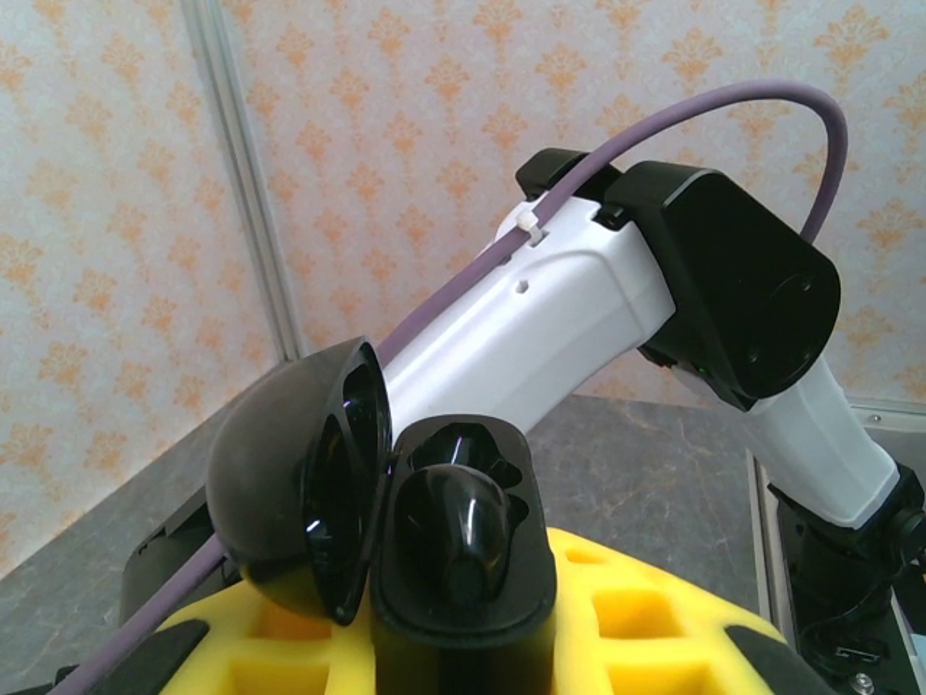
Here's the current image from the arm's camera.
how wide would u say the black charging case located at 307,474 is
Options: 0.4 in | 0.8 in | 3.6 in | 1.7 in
1.7 in
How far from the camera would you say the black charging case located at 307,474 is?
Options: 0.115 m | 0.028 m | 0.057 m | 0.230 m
0.057 m
